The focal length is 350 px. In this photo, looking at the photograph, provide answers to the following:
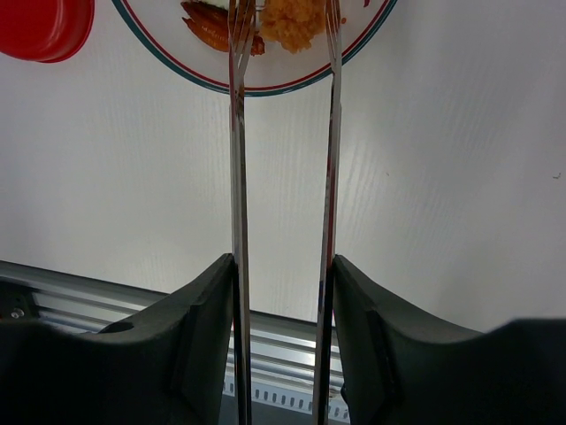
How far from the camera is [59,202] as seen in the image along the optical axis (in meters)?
0.344

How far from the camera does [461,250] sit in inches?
11.37

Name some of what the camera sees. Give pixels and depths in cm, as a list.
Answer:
- white plate [265,89]: 23.5 cm

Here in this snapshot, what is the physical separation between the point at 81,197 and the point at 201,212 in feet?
0.408

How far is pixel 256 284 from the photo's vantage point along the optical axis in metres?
0.348

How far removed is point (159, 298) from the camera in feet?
1.265

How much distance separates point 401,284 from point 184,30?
0.887 feet

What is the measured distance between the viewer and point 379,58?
0.231m

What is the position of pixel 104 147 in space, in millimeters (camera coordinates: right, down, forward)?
(-161, -61, 304)

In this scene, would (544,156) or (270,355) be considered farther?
(270,355)

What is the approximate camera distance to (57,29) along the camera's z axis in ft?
0.796

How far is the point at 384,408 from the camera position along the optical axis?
71mm

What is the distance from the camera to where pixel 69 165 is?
0.320 m

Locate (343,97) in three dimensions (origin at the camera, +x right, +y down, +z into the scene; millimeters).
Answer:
(41, -85, 248)

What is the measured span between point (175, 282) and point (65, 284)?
14.7 centimetres

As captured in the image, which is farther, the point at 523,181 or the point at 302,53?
the point at 523,181

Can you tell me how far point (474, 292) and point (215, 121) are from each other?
268 millimetres

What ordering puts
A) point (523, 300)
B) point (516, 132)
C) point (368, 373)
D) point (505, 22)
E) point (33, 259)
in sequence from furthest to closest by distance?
point (33, 259) → point (523, 300) → point (516, 132) → point (505, 22) → point (368, 373)
